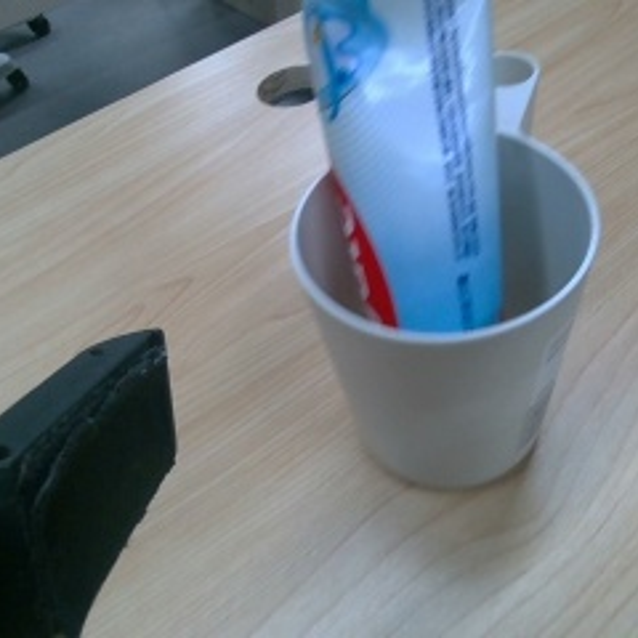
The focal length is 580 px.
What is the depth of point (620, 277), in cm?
24.7
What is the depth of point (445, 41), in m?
0.130
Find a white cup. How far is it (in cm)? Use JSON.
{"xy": [447, 392], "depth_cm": 13.7}
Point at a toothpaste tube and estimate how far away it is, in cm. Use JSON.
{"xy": [400, 51], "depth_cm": 13.0}
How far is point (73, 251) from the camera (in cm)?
30.1
